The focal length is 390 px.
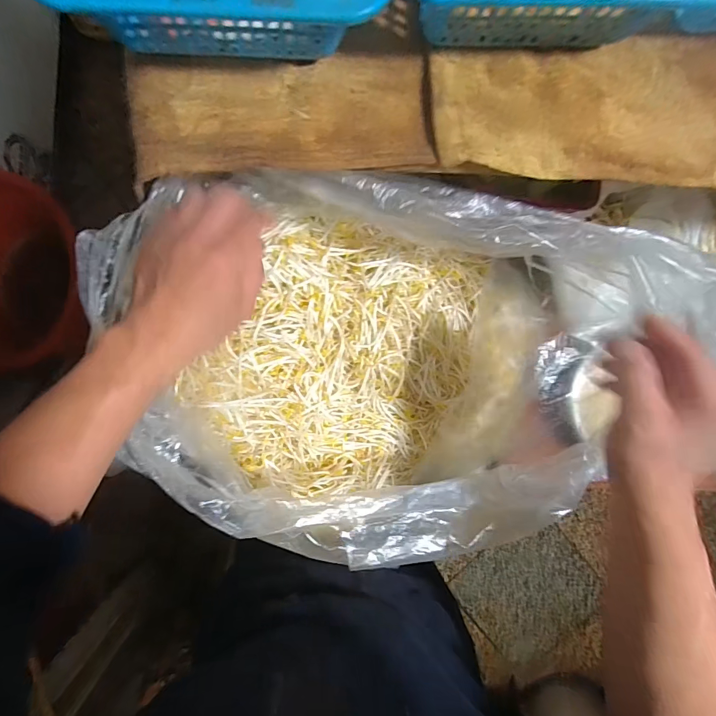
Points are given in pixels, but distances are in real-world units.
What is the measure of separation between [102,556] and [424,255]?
3.803 ft

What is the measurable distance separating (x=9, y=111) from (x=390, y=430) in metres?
1.316

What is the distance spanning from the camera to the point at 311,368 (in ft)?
1.632

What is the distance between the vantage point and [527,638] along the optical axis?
4.615 feet

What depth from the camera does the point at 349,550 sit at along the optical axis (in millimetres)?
403

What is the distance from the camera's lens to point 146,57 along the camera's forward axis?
29.2 cm

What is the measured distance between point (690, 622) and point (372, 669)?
241 millimetres

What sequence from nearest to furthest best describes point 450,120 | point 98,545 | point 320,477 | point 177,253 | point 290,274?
point 177,253 → point 450,120 → point 290,274 → point 320,477 → point 98,545

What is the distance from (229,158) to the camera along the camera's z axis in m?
0.295

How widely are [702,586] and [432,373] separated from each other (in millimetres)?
331

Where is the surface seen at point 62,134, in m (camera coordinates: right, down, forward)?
(-0.901, -0.671, 1.145)

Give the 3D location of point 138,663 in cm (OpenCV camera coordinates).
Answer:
(-66.1, 91.2, 102.5)

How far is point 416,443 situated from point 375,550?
0.649 feet

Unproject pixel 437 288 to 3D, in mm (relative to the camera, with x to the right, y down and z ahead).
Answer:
(105, -94, 561)

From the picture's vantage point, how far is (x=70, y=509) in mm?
247

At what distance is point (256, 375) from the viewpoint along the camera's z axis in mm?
454

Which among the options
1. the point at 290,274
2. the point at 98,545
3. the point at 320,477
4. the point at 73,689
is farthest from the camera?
the point at 98,545

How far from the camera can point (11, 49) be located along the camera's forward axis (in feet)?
3.253

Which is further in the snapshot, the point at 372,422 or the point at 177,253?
the point at 372,422

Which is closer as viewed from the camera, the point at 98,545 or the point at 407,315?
the point at 407,315

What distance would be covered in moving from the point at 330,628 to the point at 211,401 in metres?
0.261

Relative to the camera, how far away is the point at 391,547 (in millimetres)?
410

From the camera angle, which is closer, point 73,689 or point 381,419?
point 381,419
